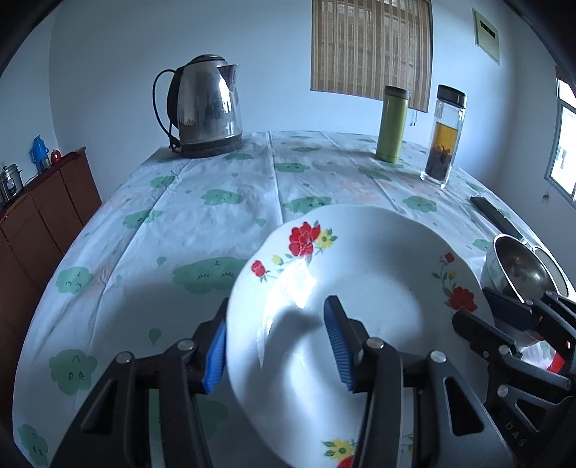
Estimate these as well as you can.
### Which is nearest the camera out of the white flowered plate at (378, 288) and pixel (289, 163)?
white flowered plate at (378, 288)

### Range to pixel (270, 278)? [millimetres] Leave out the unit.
121

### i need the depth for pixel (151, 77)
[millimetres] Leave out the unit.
1106

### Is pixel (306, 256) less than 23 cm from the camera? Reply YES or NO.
YES.

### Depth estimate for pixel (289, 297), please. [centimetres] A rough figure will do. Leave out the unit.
13

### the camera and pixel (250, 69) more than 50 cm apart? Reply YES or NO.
YES.

